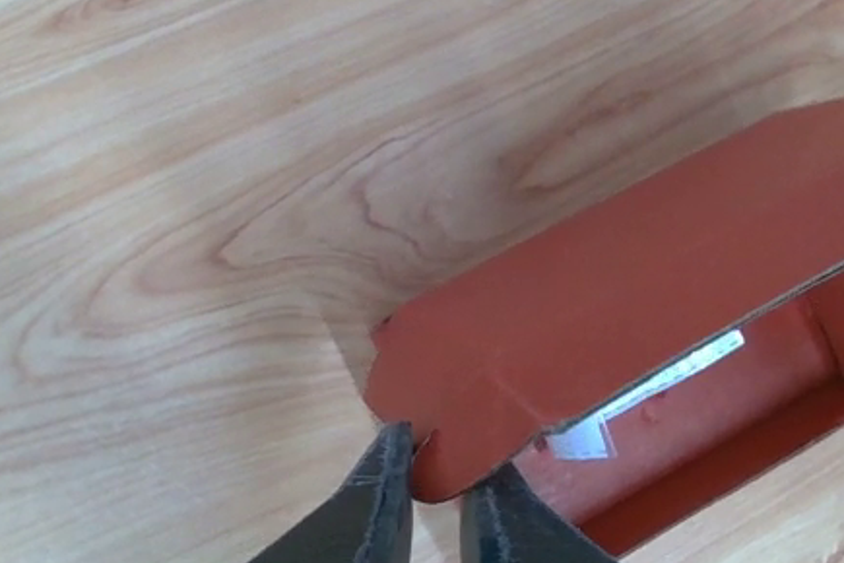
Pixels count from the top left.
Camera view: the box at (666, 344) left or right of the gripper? right
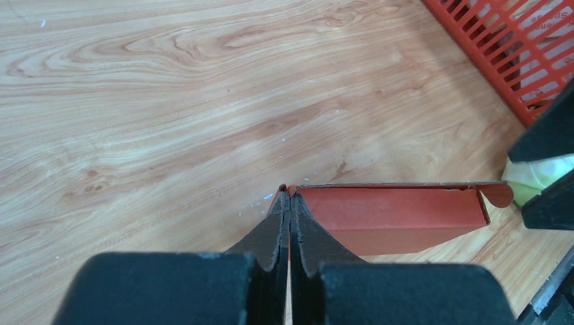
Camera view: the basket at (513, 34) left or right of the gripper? right
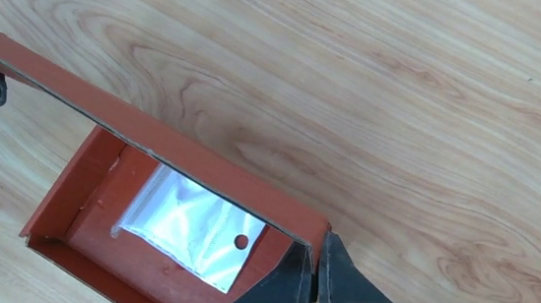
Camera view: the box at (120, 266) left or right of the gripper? left
